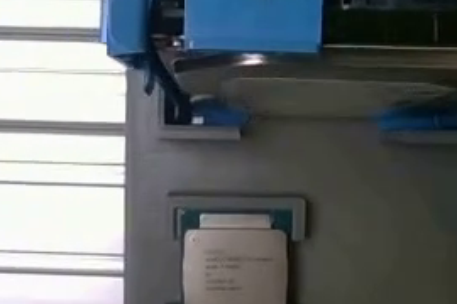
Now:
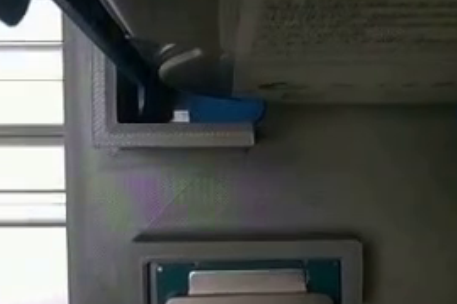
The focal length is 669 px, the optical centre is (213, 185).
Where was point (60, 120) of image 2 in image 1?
[122, 120]
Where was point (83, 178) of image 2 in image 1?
[136, 155]
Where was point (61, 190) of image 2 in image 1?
[122, 163]
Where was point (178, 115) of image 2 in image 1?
[196, 119]
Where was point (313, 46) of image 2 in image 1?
[263, 95]
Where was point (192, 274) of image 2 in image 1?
[202, 216]
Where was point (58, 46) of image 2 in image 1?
[122, 74]
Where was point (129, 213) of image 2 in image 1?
[164, 179]
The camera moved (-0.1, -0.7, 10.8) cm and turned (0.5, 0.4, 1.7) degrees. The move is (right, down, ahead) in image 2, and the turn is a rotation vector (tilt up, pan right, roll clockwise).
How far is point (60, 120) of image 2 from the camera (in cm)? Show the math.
Match in image 1: (122, 120)
Lens distortion: small
With the camera's turn undone = (122, 120) rotated by (-0.5, -0.4, -1.7) degrees = (116, 129)
Shift in x = 116 - 60 = 56 px
Pixels from centre = 116 - 213 = -97 px
Depth = (focal length · move right - pixels from centre · move ahead) / shift = (669 · (-0.1) - (-97) · 10.8) / 56 = (-66.9 - (-1047.6)) / 56 = 980.7 / 56 = 17.5 cm
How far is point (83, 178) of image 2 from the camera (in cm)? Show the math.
Match in image 1: (136, 155)
Lens distortion: small
With the camera's turn undone = (136, 155) rotated by (-0.5, -0.4, -1.7) degrees = (131, 163)
Shift in x = 131 - 83 = 48 px
Pixels from centre = 131 - 213 = -82 px
Depth = (focal length · move right - pixels from centre · move ahead) / shift = (669 · (-0.1) - (-82) · 10.8) / 48 = (-66.9 - (-885.6)) / 48 = 818.7 / 48 = 17.1 cm
